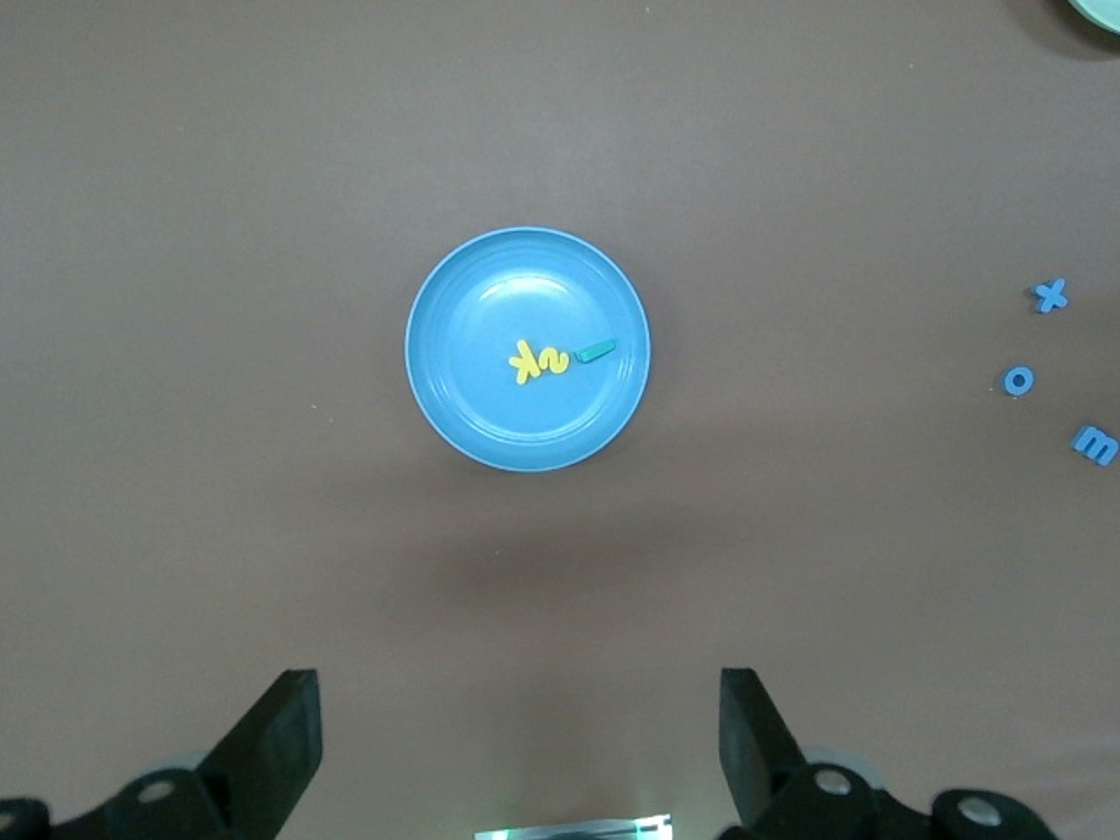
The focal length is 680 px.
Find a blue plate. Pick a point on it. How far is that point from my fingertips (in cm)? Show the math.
Where the fingertips would meet: at (522, 684), depth ≈ 16.4 cm
Blue plate: at (527, 340), depth ≈ 56.3 cm
Ahead = object depth - fingertip depth = 56.3 - 16.4 = 39.9 cm
Right of the fingertips ≈ -2.1 cm
Down from the fingertips ≈ -13.5 cm
Distance = √(ahead² + right² + down²) = √(39.9² + (-2.1)² + (-13.5)²) = 42.2 cm
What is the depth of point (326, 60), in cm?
52.2
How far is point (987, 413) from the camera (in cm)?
59.2
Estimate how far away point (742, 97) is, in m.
0.54
